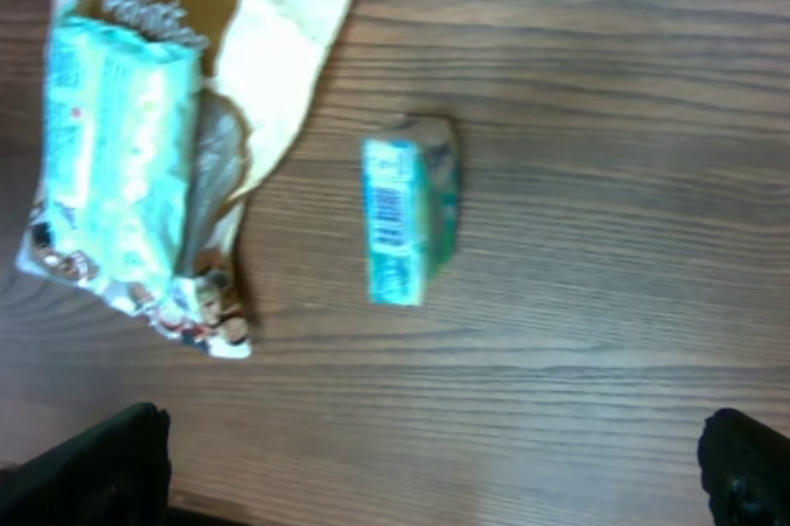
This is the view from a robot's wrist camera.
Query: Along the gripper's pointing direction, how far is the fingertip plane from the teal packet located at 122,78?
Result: roughly 15.9 centimetres
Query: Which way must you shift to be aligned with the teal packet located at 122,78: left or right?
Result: left
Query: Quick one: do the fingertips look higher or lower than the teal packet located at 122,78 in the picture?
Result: lower
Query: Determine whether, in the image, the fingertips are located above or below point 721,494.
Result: above
